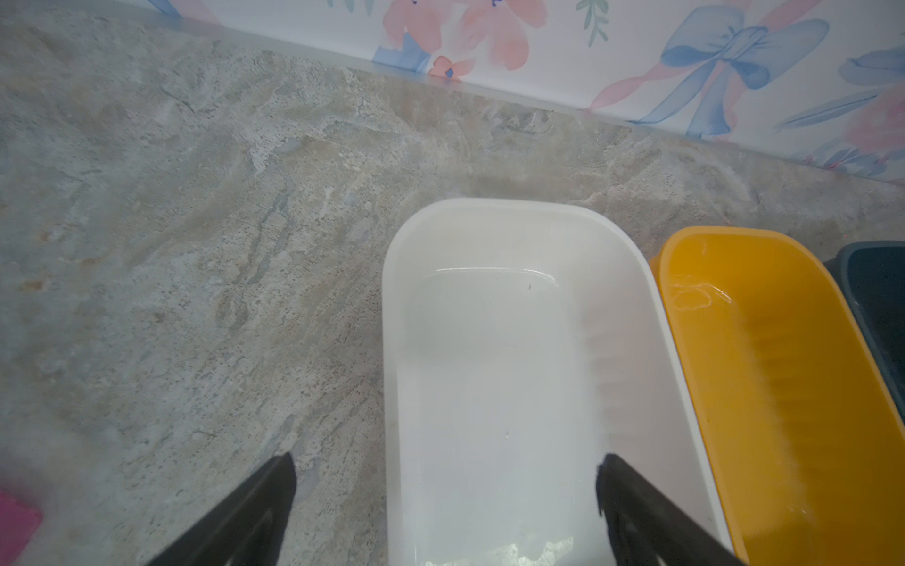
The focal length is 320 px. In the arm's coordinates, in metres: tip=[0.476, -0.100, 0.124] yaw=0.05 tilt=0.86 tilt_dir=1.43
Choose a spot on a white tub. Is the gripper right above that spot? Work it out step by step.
White tub: pixel (532, 370)
Going straight down, the gripper lands at: (404, 449)
Offset right in the picture: about 0.087 m
Offset up in the picture: about 0.046 m
Picture right, in the arm's axes = (cos(yaw), sin(yaw)) = (cos(0.05), sin(0.05)) = (0.999, 0.050)
Picture up, in the arm's axes = (-sin(yaw), cos(yaw)) = (-0.050, 0.999)
Move = offset right * picture right + offset up * picture up = 0.087 * (0.999, 0.050) + 0.046 * (-0.050, 0.999) = (0.085, 0.050) m
Target = tip + move = (0.476, -0.100) + (0.085, 0.050) = (0.561, -0.050) m
Length of the move = sqrt(0.085^2 + 0.050^2) = 0.099 m
Lined up (within 0.02 m)? 0.099 >= 0.02, so no
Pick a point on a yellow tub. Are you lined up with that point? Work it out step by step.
Yellow tub: pixel (802, 431)
Going straight down, the gripper lands at: (404, 449)
Offset right in the picture: about 0.289 m
Offset up in the picture: about 0.007 m
Picture right, in the arm's axes = (cos(yaw), sin(yaw)) = (cos(0.05), sin(0.05)) = (0.999, 0.050)
Picture up, in the arm's axes = (-sin(yaw), cos(yaw)) = (-0.050, 0.999)
Move = offset right * picture right + offset up * picture up = 0.289 * (0.999, 0.050) + 0.007 * (-0.050, 0.999) = (0.288, 0.021) m
Target = tip + move = (0.476, -0.100) + (0.288, 0.021) = (0.764, -0.079) m
Length of the move = sqrt(0.288^2 + 0.021^2) = 0.289 m
Lined up (within 0.02 m)? 0.289 >= 0.02, so no
